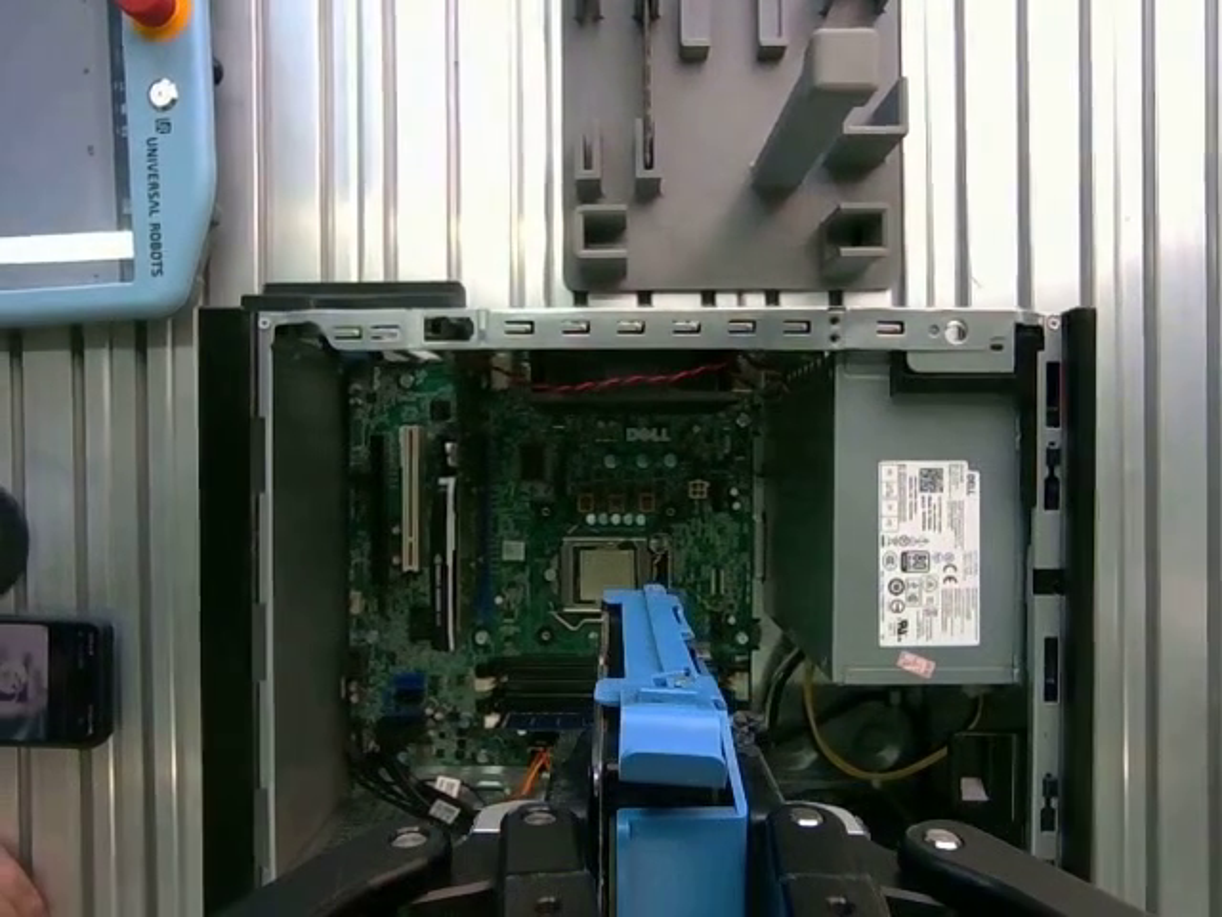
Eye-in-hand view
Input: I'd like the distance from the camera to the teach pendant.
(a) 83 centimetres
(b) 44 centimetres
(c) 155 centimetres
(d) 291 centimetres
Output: (b) 44 centimetres
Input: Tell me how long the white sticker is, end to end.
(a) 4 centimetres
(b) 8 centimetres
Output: (b) 8 centimetres
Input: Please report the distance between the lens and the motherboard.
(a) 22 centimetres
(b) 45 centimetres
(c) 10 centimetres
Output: (b) 45 centimetres
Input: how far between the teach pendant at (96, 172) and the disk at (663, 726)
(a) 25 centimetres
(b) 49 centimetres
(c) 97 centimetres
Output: (b) 49 centimetres
